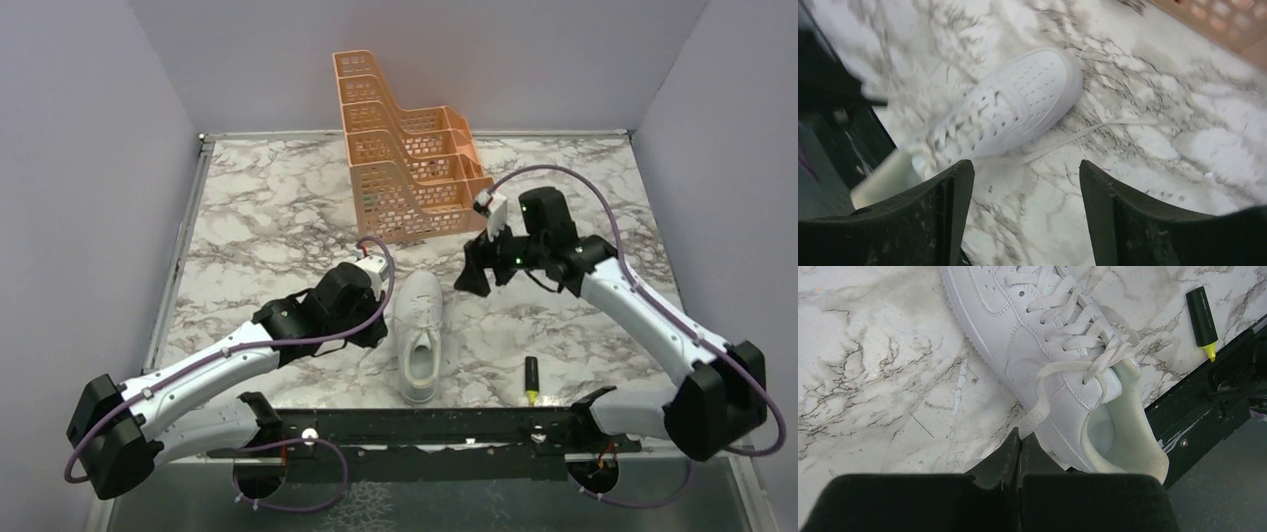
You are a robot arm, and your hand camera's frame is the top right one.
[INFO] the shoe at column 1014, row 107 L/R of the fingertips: left
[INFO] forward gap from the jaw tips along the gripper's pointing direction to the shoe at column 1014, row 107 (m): 0.095
